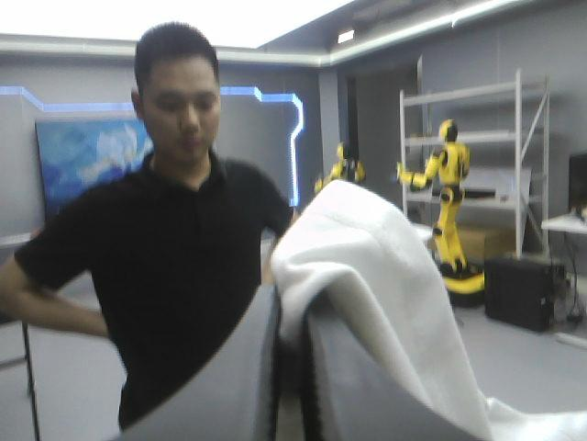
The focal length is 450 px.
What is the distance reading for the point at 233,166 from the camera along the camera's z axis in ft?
3.165

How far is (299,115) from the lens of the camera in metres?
4.493

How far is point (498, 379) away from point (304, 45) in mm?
3377

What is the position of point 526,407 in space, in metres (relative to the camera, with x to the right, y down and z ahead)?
(1.148, 1.020, 2.229)

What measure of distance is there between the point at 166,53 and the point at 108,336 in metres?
0.538

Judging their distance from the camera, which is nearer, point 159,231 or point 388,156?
point 159,231

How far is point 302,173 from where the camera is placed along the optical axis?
14.814 ft

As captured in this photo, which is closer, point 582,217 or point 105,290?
point 105,290

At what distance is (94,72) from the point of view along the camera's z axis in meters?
3.980

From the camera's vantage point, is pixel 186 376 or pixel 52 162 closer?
pixel 186 376

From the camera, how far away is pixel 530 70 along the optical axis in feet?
12.251

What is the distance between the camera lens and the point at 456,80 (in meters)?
4.164

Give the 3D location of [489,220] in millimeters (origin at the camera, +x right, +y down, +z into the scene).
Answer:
(1809, 201, 4141)

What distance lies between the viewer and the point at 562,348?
272.6 cm

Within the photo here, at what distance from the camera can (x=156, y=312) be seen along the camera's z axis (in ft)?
2.757

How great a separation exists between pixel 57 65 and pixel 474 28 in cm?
359.9

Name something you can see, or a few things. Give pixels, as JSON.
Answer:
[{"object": "T-shirt", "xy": [368, 256]}]
